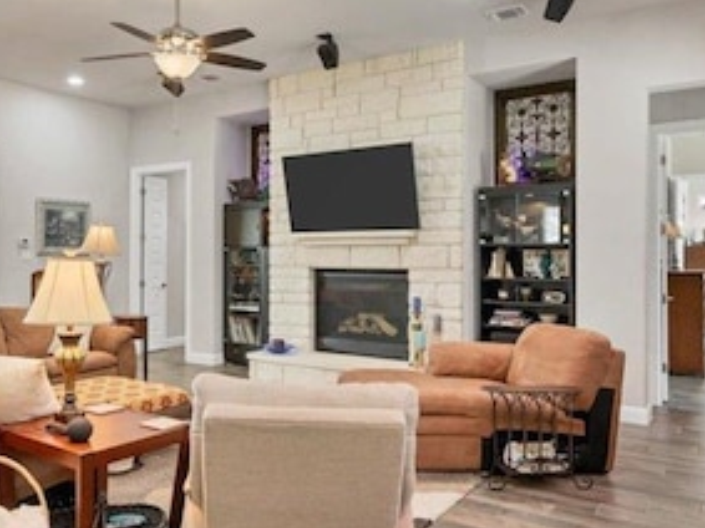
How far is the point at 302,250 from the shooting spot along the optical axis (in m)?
7.15

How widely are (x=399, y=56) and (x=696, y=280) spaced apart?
3.87 meters

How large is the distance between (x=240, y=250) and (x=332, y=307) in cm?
148

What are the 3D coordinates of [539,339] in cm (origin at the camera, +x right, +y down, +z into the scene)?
(114, 47, 475)

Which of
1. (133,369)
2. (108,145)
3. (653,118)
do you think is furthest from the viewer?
(108,145)

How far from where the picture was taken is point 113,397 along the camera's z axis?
364 centimetres

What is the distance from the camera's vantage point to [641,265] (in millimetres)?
5843

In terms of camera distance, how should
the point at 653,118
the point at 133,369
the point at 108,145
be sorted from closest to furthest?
the point at 133,369
the point at 653,118
the point at 108,145

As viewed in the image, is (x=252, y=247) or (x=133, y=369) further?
(x=252, y=247)

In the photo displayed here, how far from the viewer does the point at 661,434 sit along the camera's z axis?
5619 mm

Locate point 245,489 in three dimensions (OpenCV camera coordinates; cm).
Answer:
(-35, 71, 220)

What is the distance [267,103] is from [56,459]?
565 centimetres

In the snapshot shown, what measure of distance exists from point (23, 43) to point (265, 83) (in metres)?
2.71

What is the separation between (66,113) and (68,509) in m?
5.73

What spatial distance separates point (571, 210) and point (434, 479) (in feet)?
9.61

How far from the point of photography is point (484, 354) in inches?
197

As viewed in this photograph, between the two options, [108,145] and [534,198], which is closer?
[534,198]

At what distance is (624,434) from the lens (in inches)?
219

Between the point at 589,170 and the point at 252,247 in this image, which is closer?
the point at 589,170

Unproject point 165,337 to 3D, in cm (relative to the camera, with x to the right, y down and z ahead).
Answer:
(-255, 98, 902)

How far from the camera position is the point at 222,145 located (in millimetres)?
7975

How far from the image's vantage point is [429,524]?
359 cm

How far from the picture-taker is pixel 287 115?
7.17 meters
